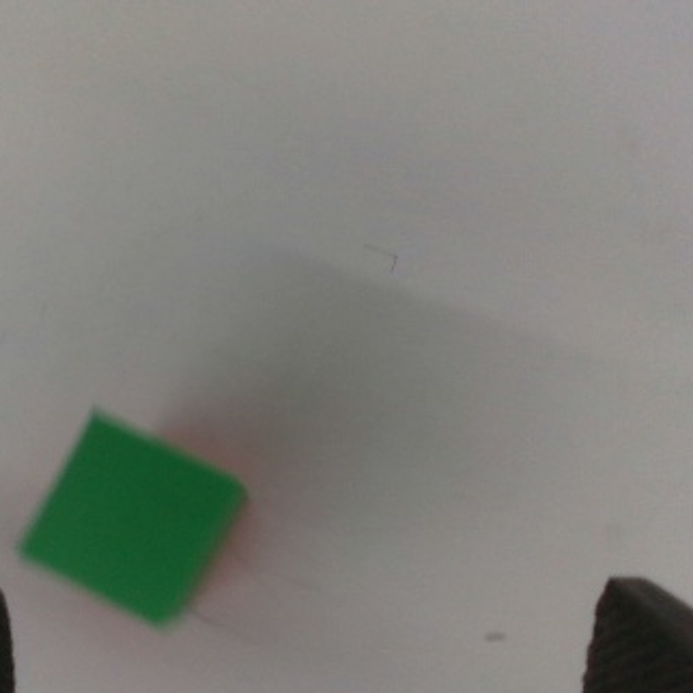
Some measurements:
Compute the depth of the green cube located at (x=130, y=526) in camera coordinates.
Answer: roughly 283 millimetres
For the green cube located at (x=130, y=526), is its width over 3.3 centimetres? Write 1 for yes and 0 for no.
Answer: 1
